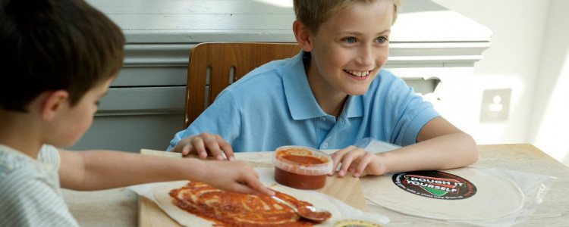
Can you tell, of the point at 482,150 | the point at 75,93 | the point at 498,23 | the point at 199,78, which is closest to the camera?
the point at 75,93

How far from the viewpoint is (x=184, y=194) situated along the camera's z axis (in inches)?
45.0

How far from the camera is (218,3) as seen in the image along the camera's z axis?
257 centimetres

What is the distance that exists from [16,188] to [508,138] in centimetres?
303

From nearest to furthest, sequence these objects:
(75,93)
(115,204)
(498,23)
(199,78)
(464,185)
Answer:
(75,93) → (115,204) → (464,185) → (199,78) → (498,23)

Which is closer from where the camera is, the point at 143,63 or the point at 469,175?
the point at 469,175

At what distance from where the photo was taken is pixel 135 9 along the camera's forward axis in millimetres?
2324

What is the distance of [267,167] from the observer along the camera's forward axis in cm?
133

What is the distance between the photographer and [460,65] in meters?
2.35

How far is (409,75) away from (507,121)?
1.30 meters

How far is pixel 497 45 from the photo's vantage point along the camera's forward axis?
3170 millimetres

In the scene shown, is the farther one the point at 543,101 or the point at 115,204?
the point at 543,101

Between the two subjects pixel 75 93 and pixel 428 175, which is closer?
pixel 75 93

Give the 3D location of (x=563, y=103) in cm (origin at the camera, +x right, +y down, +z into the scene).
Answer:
(142, -5, 319)

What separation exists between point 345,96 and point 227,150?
47 centimetres

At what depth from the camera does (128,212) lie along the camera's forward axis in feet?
3.67

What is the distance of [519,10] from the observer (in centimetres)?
315

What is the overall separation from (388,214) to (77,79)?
2.10 ft

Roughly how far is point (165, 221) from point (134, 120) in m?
1.14

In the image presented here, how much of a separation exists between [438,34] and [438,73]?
15 centimetres

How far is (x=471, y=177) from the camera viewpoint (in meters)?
1.39

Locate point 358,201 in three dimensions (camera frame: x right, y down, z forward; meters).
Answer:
(0.14, 0.17, 1.18)

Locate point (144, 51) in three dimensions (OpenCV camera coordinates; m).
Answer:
(-0.45, -0.20, 2.02)
